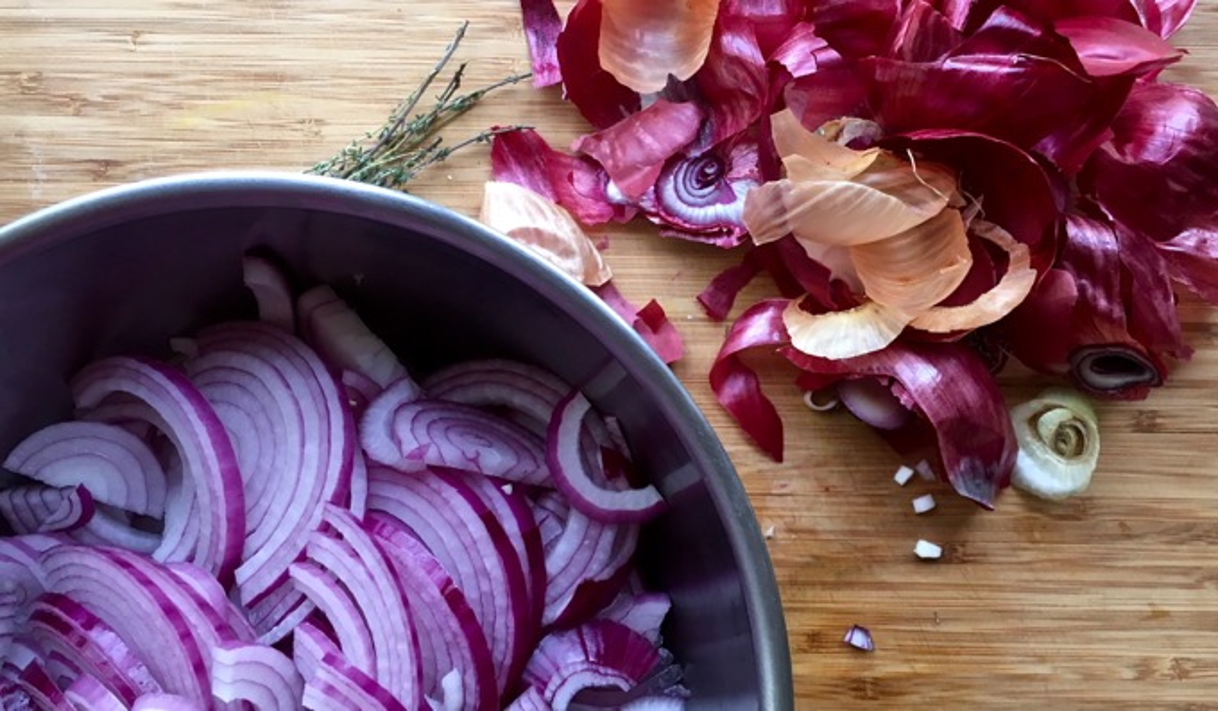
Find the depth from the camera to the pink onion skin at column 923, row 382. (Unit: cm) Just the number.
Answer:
48.9
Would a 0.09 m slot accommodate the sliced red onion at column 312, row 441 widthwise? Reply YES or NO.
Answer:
YES
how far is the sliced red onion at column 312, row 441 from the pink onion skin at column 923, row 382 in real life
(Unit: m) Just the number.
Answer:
0.163
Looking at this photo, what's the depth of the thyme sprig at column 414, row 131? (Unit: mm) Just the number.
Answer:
498
